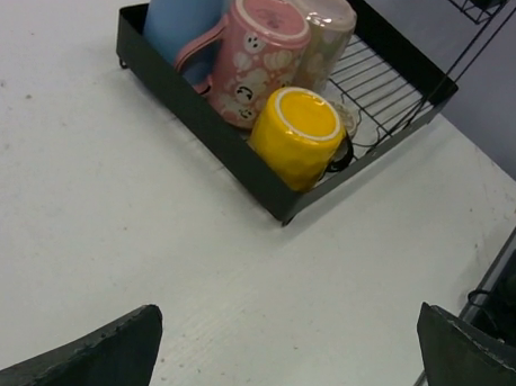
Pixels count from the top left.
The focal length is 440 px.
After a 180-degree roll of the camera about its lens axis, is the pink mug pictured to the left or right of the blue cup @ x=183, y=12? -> Left
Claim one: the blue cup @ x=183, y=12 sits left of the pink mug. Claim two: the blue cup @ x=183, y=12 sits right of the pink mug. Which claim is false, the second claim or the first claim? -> The second claim
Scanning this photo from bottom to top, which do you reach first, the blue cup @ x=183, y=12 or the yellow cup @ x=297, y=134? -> The yellow cup
